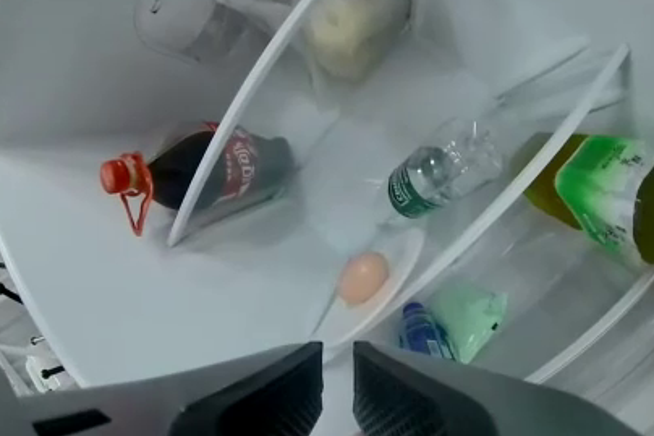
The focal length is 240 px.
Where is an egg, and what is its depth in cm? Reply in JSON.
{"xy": [368, 271], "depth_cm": 22.7}
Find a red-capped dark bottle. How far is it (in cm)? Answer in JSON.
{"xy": [253, 170], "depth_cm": 31.5}
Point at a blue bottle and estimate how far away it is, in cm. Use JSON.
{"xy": [421, 334], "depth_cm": 30.7}
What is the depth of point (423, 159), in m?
0.21
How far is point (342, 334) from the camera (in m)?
0.21
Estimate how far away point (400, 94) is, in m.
0.39
